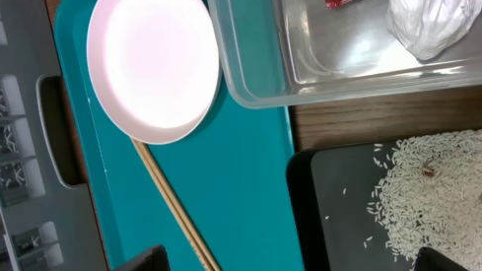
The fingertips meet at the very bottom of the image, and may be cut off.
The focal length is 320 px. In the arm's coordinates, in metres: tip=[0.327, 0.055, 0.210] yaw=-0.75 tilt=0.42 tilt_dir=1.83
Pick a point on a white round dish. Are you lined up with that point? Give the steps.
White round dish: at (153, 64)
Where the gripper would land: (374, 139)
Error right in the image ≈ -0.254 m
Error up in the image ≈ 0.068 m
Image right, in the arm's axes = (cos(yaw), sin(yaw)) = (cos(-0.75), sin(-0.75)) = (0.732, -0.682)
Image up, in the arm's axes = (-sin(yaw), cos(yaw)) = (0.682, 0.732)
Move = error right × image right + error up × image up = -0.254 × (0.732, -0.682) + 0.068 × (0.682, 0.732) = (-0.140, 0.223) m
New position = tip + move = (0.327, 0.055) + (-0.140, 0.223) = (0.187, 0.278) m
Length of the move = √((-0.140)² + 0.223²) = 0.263 m
Lined up (within 0.02 m)? 0.263 ≥ 0.02, so no
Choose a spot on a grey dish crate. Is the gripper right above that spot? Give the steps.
Grey dish crate: at (39, 244)
Where the gripper would land: (374, 139)
Error right in the image ≈ -0.395 m
Error up in the image ≈ -0.154 m
Image right, in the arm's axes = (cos(yaw), sin(yaw)) = (cos(-0.75), sin(-0.75)) = (0.732, -0.682)
Image up, in the arm's axes = (-sin(yaw), cos(yaw)) = (0.682, 0.732)
Move = error right × image right + error up × image up = -0.395 × (0.732, -0.682) + (-0.154) × (0.682, 0.732) = (-0.394, 0.157) m
New position = tip + move = (0.327, 0.055) + (-0.394, 0.157) = (-0.067, 0.212) m
Length of the move = √((-0.394)² + 0.157²) = 0.424 m
Lined up (within 0.02 m)? 0.424 ≥ 0.02, so no
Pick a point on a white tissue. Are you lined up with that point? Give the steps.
White tissue: at (438, 0)
Where the gripper would land: (374, 139)
Error right in the image ≈ 0.041 m
Error up in the image ≈ 0.105 m
Image right, in the arm's axes = (cos(yaw), sin(yaw)) = (cos(-0.75), sin(-0.75)) = (0.732, -0.682)
Image up, in the arm's axes = (-sin(yaw), cos(yaw)) = (0.682, 0.732)
Move = error right × image right + error up × image up = 0.041 × (0.732, -0.682) + 0.105 × (0.682, 0.732) = (0.102, 0.049) m
New position = tip + move = (0.327, 0.055) + (0.102, 0.049) = (0.429, 0.104) m
Length of the move = √(0.102² + 0.049²) = 0.113 m
Lined up (within 0.02 m)? 0.113 ≥ 0.02, so no
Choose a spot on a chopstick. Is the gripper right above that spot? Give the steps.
Chopstick: at (212, 269)
Where the gripper would land: (374, 139)
Error right in the image ≈ -0.181 m
Error up in the image ≈ -0.174 m
Image right, in the arm's axes = (cos(yaw), sin(yaw)) = (cos(-0.75), sin(-0.75)) = (0.732, -0.682)
Image up, in the arm's axes = (-sin(yaw), cos(yaw)) = (0.682, 0.732)
Move = error right × image right + error up × image up = -0.181 × (0.732, -0.682) + (-0.174) × (0.682, 0.732) = (-0.251, -0.004) m
New position = tip + move = (0.327, 0.055) + (-0.251, -0.004) = (0.076, 0.051) m
Length of the move = √((-0.251)² + (-0.004)²) = 0.251 m
Lined up (within 0.02 m)? 0.251 ≥ 0.02, so no
